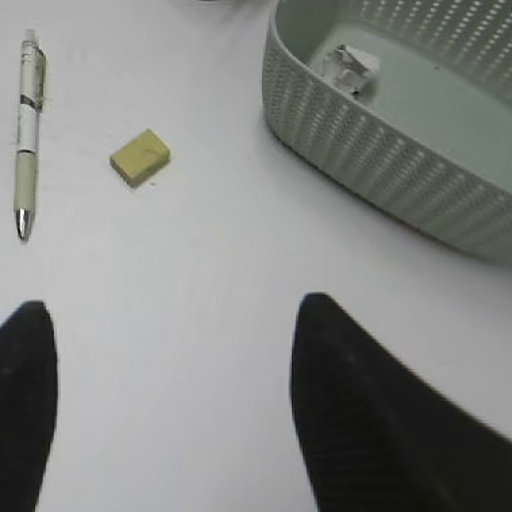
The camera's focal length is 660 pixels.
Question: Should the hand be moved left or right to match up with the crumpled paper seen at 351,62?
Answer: Pretty sure it's right.

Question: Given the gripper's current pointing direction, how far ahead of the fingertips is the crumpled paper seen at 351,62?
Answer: The crumpled paper seen at 351,62 is 31.6 centimeters ahead.

